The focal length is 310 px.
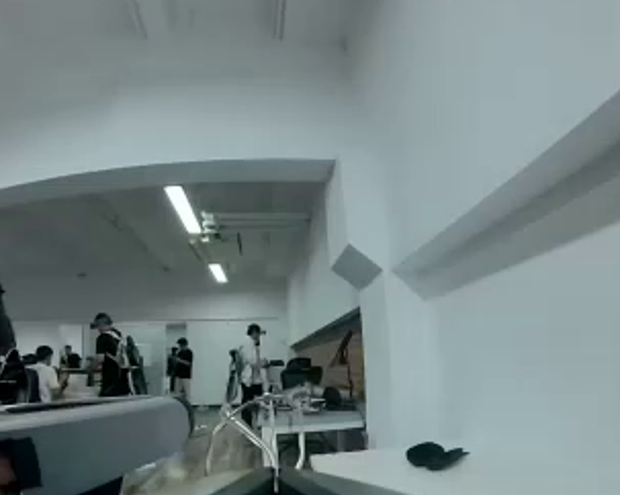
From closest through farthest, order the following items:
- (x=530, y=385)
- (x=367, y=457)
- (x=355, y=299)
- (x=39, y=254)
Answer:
(x=530, y=385), (x=367, y=457), (x=355, y=299), (x=39, y=254)

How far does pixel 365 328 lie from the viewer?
1.67 meters

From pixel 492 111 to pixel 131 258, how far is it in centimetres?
518.0

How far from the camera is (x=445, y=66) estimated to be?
950 mm

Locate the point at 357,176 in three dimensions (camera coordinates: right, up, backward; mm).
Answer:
(237, 359, -1598)

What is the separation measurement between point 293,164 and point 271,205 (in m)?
2.44

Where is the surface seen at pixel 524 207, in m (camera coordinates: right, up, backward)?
(0.620, 0.139, -0.832)

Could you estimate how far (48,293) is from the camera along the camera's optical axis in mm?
4197

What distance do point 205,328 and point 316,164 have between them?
3.55 m

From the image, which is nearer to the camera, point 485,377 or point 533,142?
point 533,142

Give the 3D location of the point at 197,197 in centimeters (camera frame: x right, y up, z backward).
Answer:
(-137.9, 65.6, -377.7)

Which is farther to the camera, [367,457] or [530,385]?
[367,457]

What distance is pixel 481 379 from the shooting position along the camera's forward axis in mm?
946

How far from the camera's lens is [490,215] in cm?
89.7

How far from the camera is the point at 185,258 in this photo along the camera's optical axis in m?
4.81

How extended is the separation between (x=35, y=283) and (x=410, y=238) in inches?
232.52

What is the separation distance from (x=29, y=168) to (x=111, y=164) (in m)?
0.58

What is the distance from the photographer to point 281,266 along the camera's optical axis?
16.364ft

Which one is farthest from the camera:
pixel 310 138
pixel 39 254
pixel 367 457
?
pixel 39 254

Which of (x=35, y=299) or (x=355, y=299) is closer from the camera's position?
(x=355, y=299)

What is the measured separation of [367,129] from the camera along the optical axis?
1743mm

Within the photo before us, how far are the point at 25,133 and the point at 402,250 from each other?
2348 mm

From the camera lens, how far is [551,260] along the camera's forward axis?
0.73 meters
